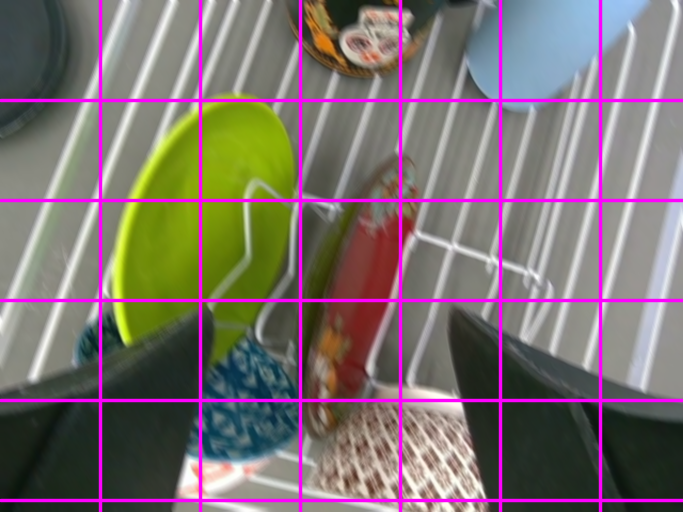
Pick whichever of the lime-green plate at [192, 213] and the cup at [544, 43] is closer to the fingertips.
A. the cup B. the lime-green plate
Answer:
B. the lime-green plate
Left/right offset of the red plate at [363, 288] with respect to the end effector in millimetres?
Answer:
right: 16 millimeters
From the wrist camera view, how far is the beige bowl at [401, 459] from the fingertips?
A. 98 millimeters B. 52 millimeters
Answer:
A. 98 millimeters
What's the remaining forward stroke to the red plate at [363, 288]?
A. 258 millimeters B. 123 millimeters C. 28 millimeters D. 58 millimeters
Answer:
D. 58 millimeters
